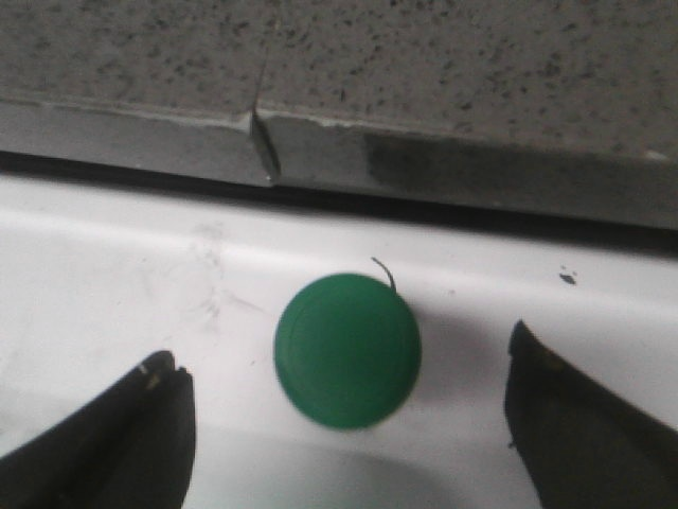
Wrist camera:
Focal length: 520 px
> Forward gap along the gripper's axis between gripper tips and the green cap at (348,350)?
~1.8 centimeters
